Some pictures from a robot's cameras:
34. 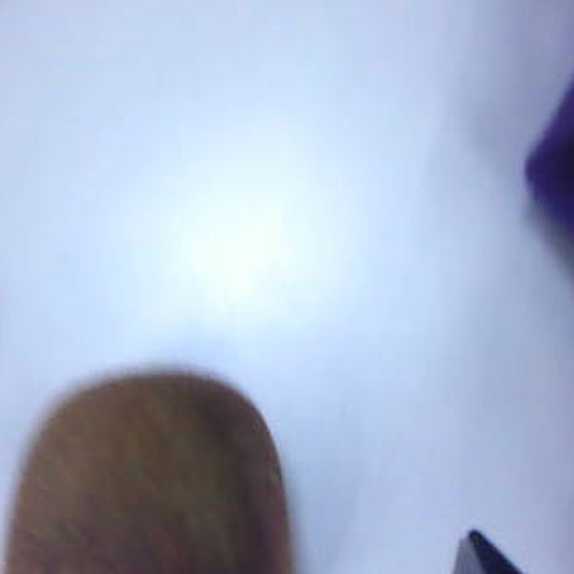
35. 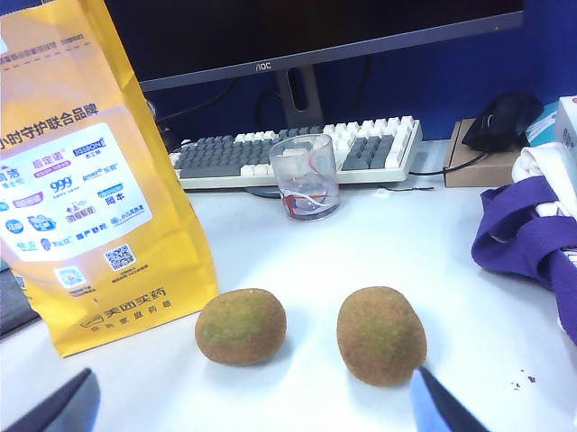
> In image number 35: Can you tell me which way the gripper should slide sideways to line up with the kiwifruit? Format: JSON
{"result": "right"}
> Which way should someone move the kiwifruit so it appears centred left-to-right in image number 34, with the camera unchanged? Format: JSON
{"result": "right"}
